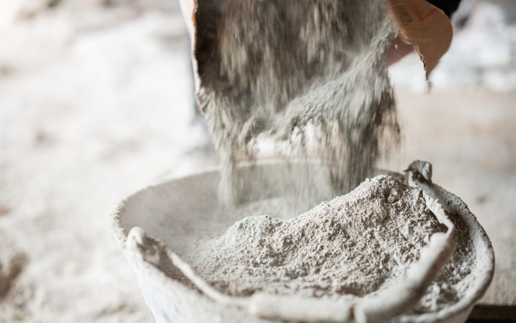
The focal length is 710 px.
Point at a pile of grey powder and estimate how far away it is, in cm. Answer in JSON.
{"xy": [333, 249], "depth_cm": 56.2}
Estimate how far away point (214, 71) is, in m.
0.78
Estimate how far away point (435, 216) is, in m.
0.58
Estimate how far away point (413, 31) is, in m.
0.65
